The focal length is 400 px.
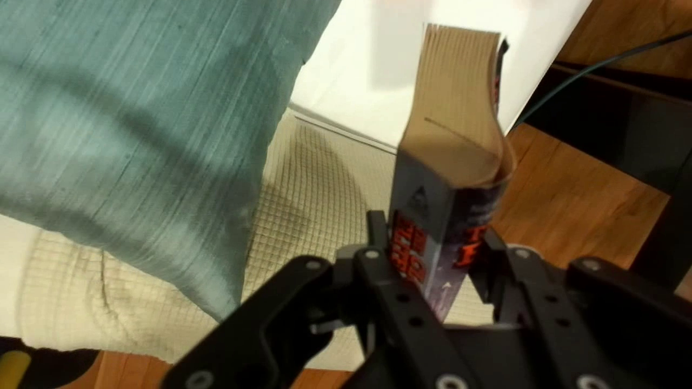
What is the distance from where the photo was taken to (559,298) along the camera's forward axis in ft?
0.32

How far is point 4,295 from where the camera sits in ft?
1.02

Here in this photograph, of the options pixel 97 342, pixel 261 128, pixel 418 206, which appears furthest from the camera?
pixel 97 342

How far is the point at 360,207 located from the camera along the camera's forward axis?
1.386 feet

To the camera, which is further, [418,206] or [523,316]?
[418,206]

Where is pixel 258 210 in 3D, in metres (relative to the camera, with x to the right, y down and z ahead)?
(-0.082, 0.013, 0.358)

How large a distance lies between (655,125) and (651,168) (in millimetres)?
53

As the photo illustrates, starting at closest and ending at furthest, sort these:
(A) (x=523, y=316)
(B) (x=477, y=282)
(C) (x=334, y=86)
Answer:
(A) (x=523, y=316), (B) (x=477, y=282), (C) (x=334, y=86)

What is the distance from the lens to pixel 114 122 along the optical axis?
0.707ft

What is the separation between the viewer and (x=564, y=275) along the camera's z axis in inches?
4.87

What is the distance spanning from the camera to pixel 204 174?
0.26 metres

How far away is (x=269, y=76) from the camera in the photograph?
0.29 meters

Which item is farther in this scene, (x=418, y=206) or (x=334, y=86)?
(x=334, y=86)

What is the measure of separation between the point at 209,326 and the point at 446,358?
0.31m

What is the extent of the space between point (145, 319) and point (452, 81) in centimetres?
32.3

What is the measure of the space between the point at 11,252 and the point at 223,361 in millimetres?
304

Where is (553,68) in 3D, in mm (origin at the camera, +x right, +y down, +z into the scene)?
(314, -196, 608)

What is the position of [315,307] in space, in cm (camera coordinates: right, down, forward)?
(-1.0, 3.2, 11.6)

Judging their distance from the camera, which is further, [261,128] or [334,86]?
[334,86]

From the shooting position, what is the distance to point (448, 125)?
123 mm

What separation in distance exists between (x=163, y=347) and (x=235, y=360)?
32.9 centimetres

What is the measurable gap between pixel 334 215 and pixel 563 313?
312 mm

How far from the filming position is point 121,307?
324 millimetres
